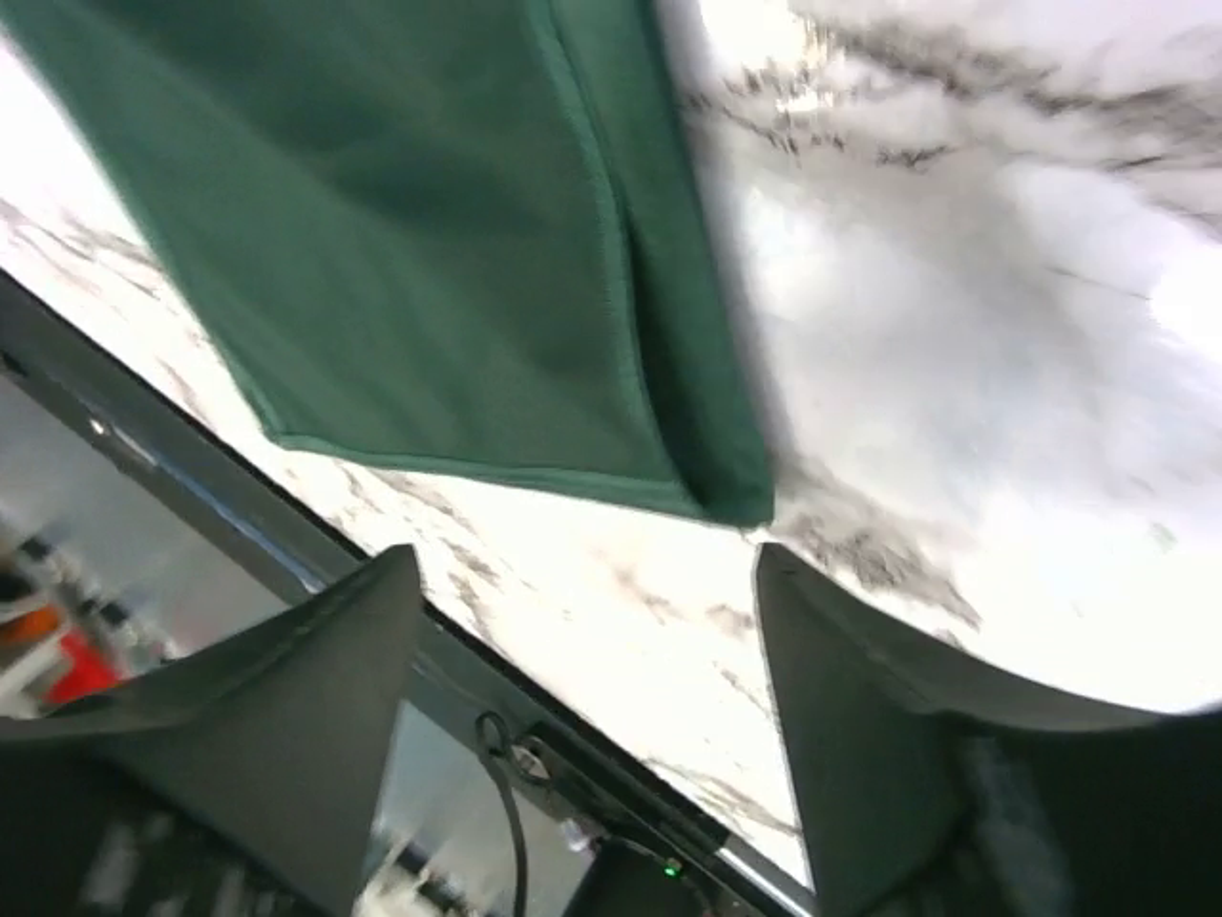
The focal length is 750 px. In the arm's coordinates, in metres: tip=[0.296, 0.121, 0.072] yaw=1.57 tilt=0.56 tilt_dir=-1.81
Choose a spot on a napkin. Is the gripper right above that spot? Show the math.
Napkin: pixel (422, 230)
Spot straight below the gripper: (711, 406)
Error right in the image ≈ -0.089 m
Error up in the image ≈ 0.024 m
Image right, in the arm's axes = (cos(yaw), sin(yaw)) = (cos(1.57), sin(1.57)) = (0.001, 1.000)
Image up, in the arm's axes = (-sin(yaw), cos(yaw)) = (-1.000, 0.001)
Move = error right * image right + error up * image up = -0.089 * (0.001, 1.000) + 0.024 * (-1.000, 0.001) = (-0.024, -0.089) m
Goal = tip + move = (0.296, 0.121) + (-0.024, -0.089) = (0.272, 0.032) m
Length of the move = sqrt((-0.024)^2 + (-0.089)^2) = 0.092 m
Lined up (within 0.02 m)? 0.092 >= 0.02, so no
